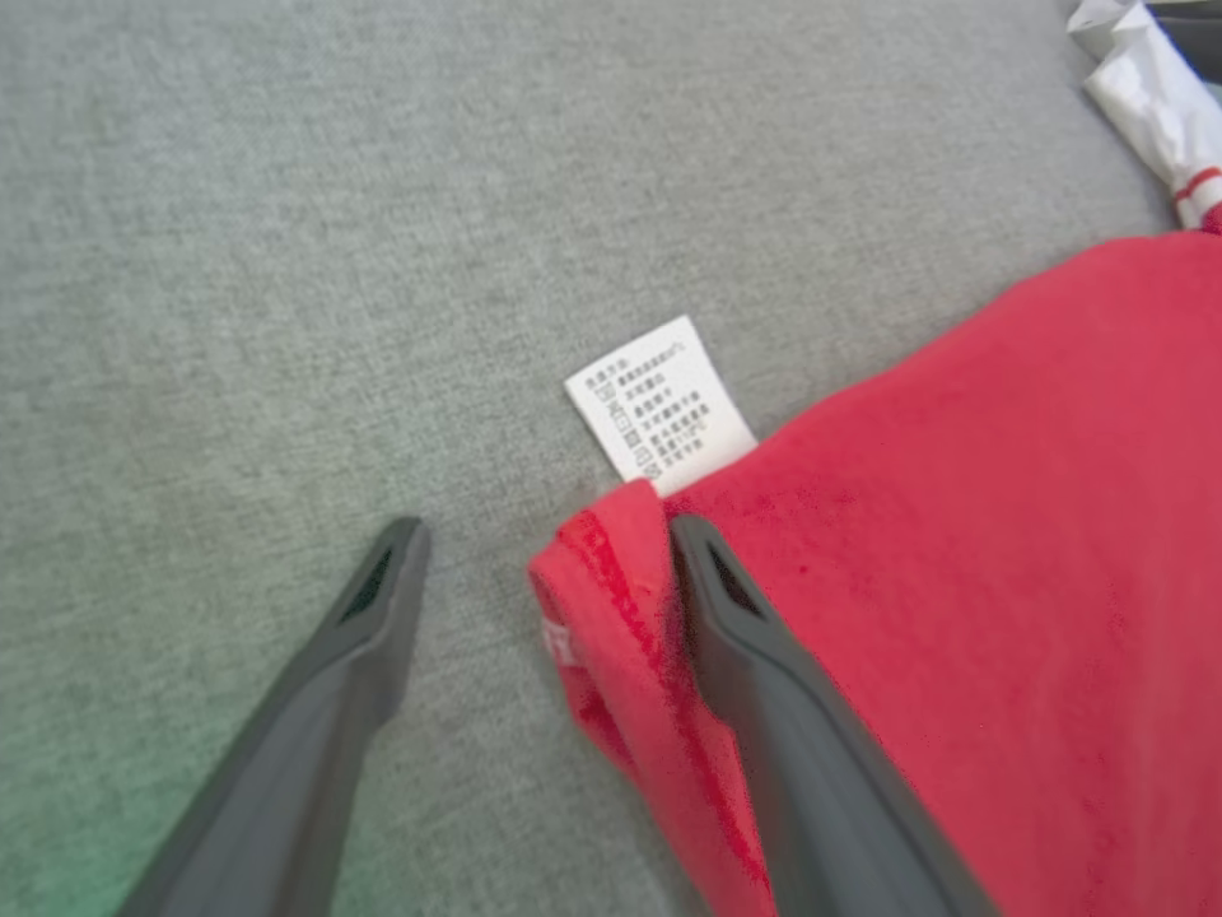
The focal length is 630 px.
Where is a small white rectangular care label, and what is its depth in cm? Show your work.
Location: (661, 405)
Opposite edges: (622, 345), (697, 480)
Apparent size = sqrt((697 - 622)^2 + (480 - 345)^2) = 154 px
Actual size ≈ 2.7 cm
Distance from the camera = focal length * actual size / apparent size = 630 * 2.7 / 154 = 11.0 cm
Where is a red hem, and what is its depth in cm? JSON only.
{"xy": [598, 599], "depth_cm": 8.6}
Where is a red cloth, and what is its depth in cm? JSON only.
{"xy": [994, 573], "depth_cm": 11.7}
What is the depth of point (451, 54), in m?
0.117
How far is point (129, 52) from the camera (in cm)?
10.0
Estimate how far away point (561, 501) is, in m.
0.101
